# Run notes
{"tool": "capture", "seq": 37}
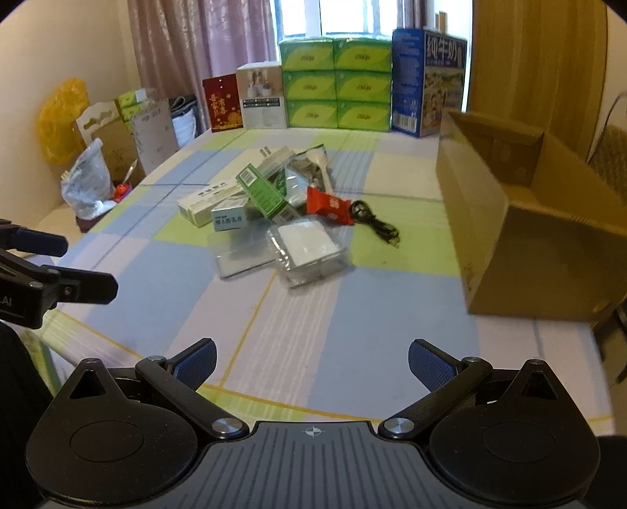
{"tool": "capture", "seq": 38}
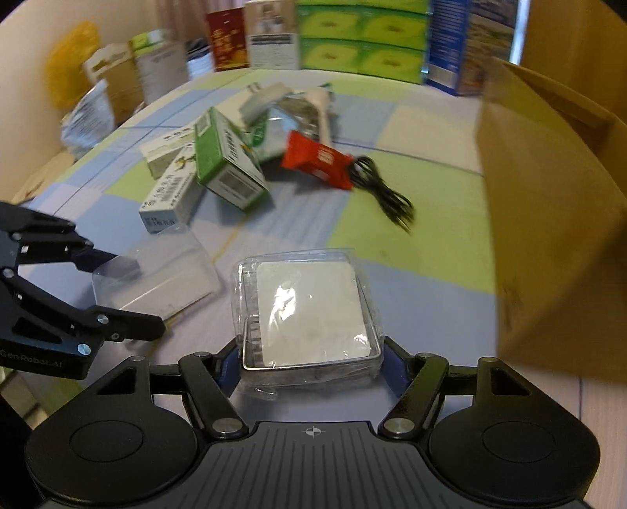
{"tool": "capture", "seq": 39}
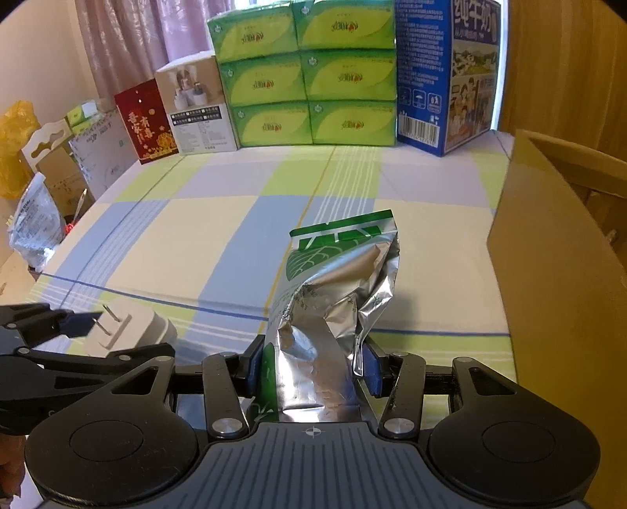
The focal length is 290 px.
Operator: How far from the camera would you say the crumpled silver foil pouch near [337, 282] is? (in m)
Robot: 0.133 m.
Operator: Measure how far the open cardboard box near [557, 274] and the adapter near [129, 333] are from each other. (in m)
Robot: 0.275 m.
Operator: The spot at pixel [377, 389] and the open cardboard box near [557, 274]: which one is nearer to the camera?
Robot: The spot at pixel [377, 389].
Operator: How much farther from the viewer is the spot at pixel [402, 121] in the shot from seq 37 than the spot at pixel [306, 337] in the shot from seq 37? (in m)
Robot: 0.367 m.
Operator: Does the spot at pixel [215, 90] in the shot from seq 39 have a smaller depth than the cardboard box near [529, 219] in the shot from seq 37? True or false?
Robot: False.
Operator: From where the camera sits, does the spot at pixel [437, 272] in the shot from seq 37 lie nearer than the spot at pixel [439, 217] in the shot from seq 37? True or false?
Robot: True.
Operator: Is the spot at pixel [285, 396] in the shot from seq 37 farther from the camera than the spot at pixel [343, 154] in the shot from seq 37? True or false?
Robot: False.
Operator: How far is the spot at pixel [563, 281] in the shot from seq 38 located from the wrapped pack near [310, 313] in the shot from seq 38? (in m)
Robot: 0.122 m.
